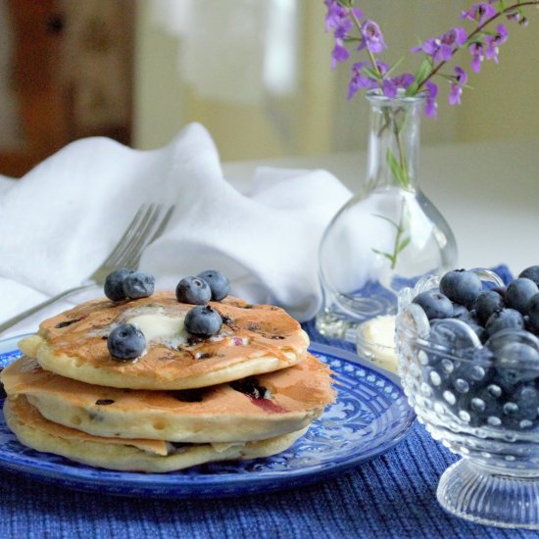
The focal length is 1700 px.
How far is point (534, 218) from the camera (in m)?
1.145
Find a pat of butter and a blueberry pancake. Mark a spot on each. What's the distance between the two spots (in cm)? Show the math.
Pat of butter: at (161, 327), depth ≈ 69.2 cm
Blueberry pancake: at (127, 449), depth ≈ 65.5 cm
Gap in the image plane ≈ 4.7 cm
Depth gap = 69.2 - 65.5 = 3.7 cm
Total distance = sqrt(gap in the image plane^2 + depth gap^2) = sqrt(4.7^2 + 3.7^2) = 6.0 cm
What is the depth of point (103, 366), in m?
0.664
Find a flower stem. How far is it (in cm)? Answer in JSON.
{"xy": [387, 112], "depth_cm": 86.4}
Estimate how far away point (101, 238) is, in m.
0.994
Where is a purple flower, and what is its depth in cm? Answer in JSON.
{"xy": [443, 44], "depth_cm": 82.8}
